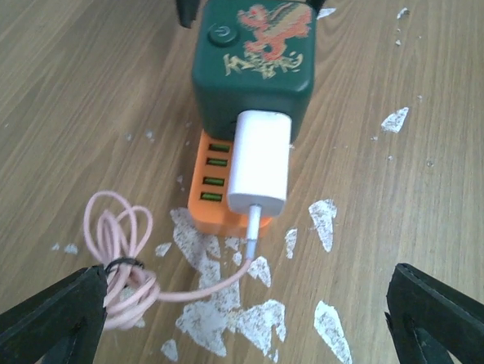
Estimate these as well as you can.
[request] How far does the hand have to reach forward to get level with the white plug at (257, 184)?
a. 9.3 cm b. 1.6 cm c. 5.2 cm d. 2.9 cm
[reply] c
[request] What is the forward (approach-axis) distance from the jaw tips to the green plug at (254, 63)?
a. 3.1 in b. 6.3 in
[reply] a
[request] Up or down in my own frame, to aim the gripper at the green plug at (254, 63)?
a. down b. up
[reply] b
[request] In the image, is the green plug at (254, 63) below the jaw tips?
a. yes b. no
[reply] b
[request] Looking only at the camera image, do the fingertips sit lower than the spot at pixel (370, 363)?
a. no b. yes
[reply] a
